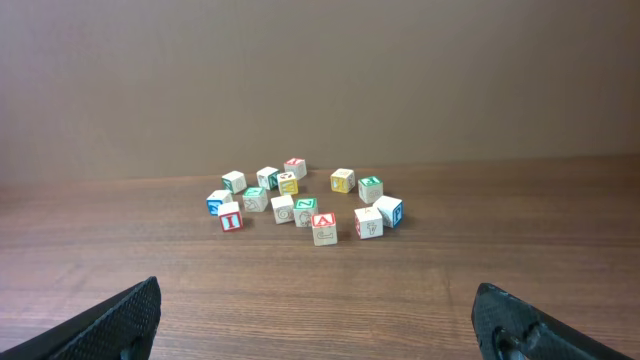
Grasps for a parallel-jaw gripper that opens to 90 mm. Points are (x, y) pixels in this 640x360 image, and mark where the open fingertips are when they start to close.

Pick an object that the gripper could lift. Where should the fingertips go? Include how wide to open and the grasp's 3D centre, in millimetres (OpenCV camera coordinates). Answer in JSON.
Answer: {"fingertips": [[214, 226], [248, 217]], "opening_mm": 51, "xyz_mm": [-127, 64, 487]}

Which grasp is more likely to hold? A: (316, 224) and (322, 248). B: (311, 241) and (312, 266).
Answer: A

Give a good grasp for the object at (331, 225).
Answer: [[306, 236], [344, 232]]

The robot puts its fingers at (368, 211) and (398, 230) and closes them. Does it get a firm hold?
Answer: Yes

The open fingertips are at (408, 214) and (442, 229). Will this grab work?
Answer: No

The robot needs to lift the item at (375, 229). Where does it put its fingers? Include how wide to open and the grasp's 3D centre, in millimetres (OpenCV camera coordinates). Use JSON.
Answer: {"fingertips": [[351, 226], [407, 220]], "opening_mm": 76, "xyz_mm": [85, 59, 440]}

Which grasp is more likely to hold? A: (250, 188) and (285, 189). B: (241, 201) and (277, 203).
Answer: B

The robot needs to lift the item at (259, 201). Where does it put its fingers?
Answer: [[241, 204], [272, 205]]

